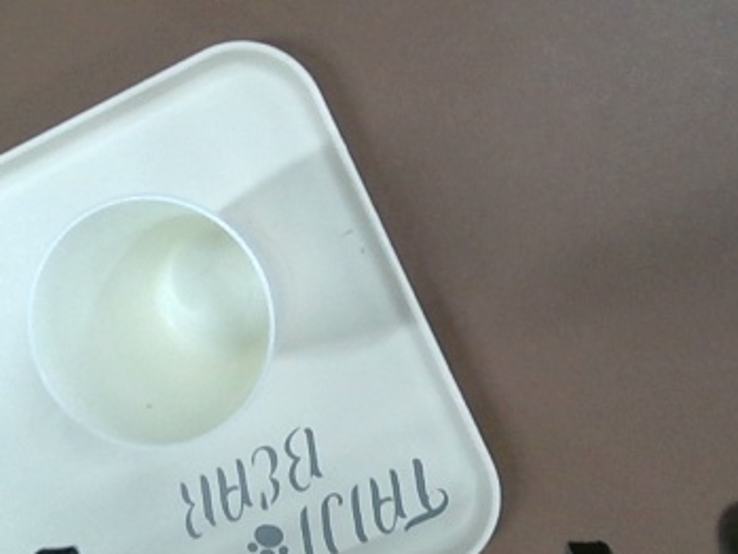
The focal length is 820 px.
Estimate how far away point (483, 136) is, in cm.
31.6
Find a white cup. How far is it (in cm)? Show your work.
Position in the image: (153, 303)
Endpoints: (30, 320), (273, 320)
Apparent size = 273 - 30 = 243 px
Actual size: about 9.1 cm
Depth = focal length * actual size / apparent size = 820 * 9.1 / 243 = 30.7 cm
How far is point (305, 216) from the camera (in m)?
0.322
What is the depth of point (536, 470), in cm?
32.2
